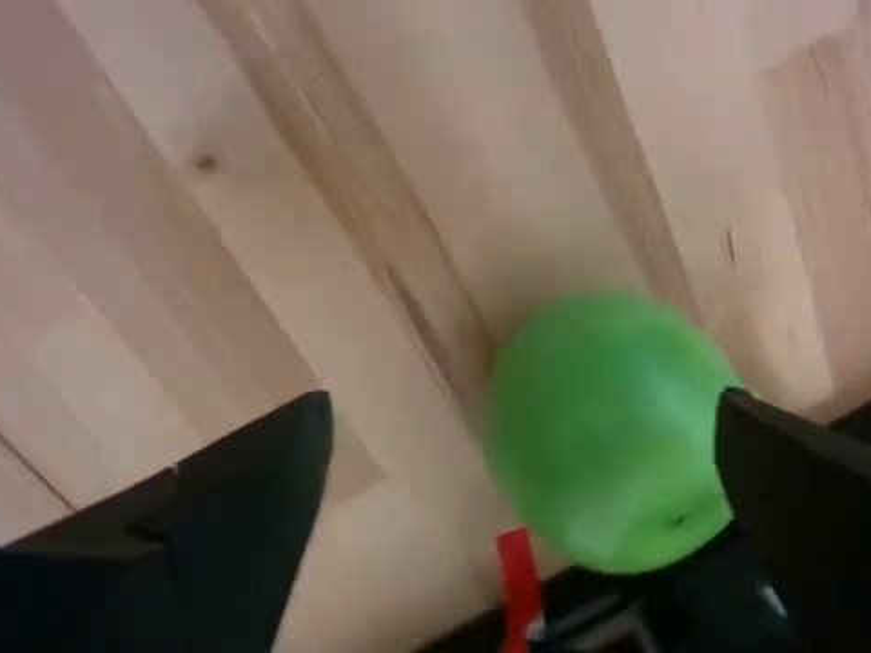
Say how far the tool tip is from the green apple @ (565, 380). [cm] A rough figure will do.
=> 6 centimetres.
